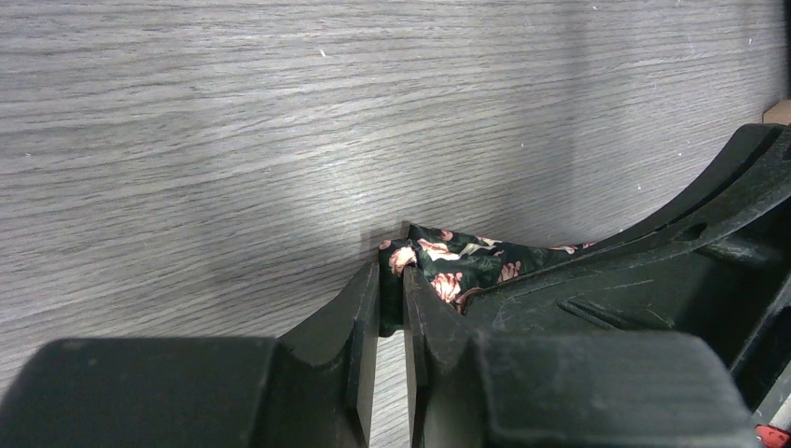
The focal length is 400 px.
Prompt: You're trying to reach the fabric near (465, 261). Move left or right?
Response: right

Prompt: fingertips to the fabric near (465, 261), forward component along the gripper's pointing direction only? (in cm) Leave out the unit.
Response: 0.9

